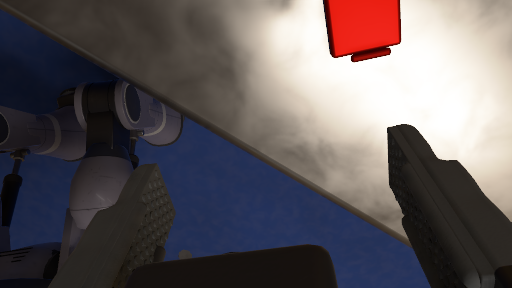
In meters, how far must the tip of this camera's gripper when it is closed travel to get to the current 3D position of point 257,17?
0.199

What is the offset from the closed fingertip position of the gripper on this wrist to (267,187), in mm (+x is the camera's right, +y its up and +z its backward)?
(36, -150, -1219)

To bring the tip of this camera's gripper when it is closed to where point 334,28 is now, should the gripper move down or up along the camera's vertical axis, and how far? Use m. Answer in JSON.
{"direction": "up", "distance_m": 0.108}

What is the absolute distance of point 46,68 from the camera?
1165 mm

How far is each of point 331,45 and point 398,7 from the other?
0.195ft

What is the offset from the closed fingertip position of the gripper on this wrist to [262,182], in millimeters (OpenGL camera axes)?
(17, -130, -1208)

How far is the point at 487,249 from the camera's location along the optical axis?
3.32 inches

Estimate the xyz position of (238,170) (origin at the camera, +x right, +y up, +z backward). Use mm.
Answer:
(-64, -96, -1342)

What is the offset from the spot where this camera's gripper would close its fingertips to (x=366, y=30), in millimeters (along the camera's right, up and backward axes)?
(84, 107, -149)

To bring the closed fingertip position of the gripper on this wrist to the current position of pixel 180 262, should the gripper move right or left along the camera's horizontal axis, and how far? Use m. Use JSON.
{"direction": "left", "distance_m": 0.019}

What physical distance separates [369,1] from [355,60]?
0.047 meters

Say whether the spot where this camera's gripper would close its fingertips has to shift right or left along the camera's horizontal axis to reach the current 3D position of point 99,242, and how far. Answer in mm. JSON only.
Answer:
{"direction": "left", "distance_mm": 56}

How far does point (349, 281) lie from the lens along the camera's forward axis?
161.4cm

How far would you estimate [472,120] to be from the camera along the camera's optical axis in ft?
1.183

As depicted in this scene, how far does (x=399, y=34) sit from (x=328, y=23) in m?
0.060

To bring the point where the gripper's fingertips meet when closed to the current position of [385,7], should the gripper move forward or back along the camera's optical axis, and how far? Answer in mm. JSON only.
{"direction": "forward", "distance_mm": 140}

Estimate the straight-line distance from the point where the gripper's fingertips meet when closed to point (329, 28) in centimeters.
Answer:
19.2

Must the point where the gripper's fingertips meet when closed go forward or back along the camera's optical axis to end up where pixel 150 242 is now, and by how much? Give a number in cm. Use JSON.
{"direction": "back", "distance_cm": 1.9}

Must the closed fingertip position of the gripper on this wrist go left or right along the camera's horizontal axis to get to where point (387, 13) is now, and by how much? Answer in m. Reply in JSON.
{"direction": "right", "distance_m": 0.099}

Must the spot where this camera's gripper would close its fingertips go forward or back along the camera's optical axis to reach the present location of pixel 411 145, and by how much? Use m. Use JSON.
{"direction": "back", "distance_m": 0.029}
